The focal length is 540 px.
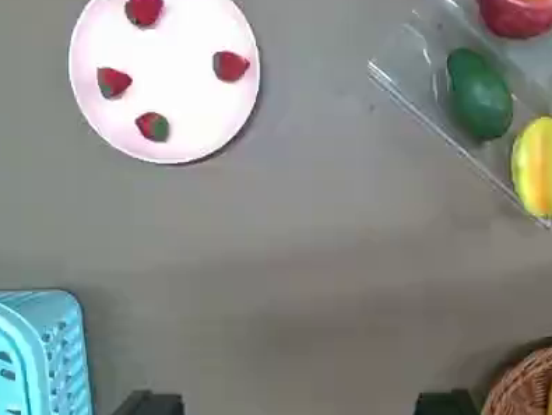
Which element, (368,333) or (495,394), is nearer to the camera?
(495,394)

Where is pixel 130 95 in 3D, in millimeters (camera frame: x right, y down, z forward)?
(-155, -120, 609)

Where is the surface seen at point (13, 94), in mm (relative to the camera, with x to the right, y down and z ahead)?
(-283, -122, 627)

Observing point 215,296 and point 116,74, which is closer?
point 116,74

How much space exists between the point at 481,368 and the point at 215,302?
13.05 inches

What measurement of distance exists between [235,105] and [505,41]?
1.012ft

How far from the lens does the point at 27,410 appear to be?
47.1 centimetres

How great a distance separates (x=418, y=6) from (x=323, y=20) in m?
0.11

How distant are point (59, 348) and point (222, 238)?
20.1 centimetres

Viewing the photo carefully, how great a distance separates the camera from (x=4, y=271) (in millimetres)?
650

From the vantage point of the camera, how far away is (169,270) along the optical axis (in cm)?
63.9

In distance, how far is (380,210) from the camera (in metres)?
0.62

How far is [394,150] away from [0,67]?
1.439 feet

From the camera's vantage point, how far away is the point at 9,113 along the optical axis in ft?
2.06

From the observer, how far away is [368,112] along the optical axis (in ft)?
1.99

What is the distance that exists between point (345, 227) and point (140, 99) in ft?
0.87

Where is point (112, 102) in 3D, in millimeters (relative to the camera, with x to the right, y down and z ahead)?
(-174, -112, 610)

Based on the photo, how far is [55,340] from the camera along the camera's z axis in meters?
0.55

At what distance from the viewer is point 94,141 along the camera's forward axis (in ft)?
2.06

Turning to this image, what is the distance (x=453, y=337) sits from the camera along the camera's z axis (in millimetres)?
628
